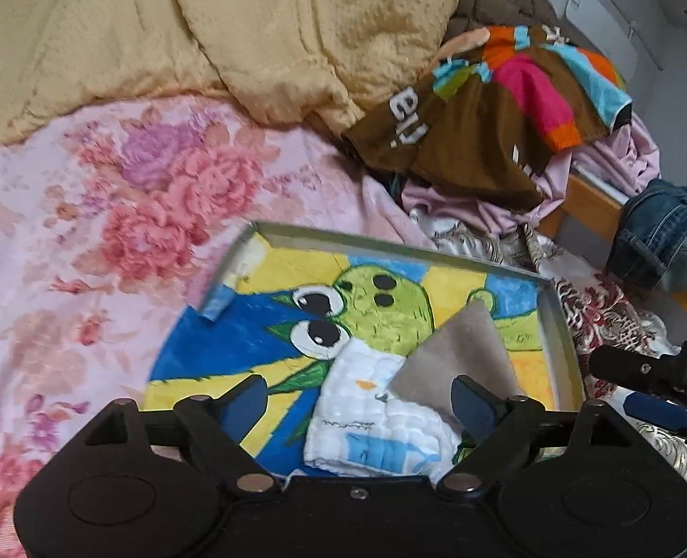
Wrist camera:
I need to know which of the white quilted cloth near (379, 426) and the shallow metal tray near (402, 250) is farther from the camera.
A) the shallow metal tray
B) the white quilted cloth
A)
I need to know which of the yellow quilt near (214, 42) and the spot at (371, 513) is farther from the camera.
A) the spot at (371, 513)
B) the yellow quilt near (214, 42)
B)
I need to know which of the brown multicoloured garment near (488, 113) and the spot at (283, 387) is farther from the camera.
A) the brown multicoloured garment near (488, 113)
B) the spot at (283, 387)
A)
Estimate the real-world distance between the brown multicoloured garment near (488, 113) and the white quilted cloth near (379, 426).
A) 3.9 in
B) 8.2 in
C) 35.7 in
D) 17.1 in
D)
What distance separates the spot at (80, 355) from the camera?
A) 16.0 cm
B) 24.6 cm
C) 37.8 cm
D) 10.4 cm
B)
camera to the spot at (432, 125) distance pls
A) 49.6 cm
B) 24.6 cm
A)
